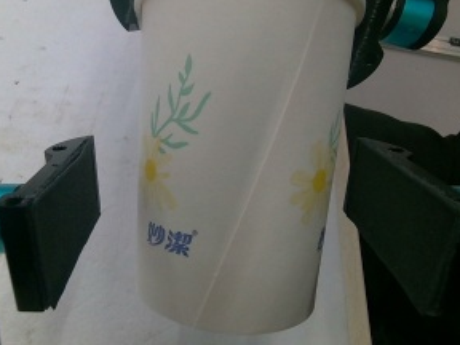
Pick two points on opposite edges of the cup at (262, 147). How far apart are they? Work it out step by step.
True size: about 4.6 cm
Edges: (142, 147), (336, 147)
Size in the image = 336 - 142 = 194 px
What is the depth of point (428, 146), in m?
0.317
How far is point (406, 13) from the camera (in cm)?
9.7
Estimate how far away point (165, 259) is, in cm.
8.2
